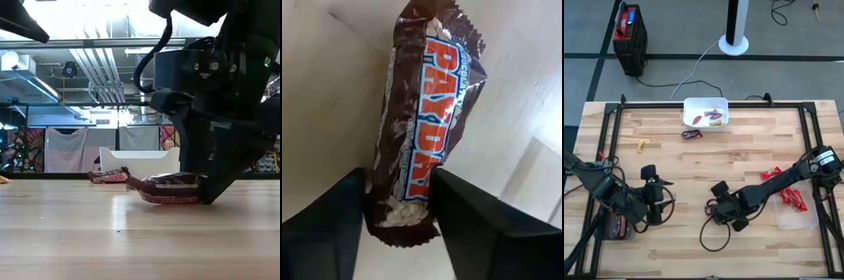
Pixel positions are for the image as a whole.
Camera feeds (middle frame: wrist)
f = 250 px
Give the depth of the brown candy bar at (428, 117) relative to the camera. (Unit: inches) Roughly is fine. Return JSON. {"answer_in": 3}
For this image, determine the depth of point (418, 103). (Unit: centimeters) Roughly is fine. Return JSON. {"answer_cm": 8}
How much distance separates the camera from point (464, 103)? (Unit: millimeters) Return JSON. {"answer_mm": 90}
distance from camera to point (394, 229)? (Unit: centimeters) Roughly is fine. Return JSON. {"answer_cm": 9}
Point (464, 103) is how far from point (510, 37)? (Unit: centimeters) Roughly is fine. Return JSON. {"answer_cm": 5}
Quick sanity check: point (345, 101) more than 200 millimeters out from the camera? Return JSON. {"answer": false}
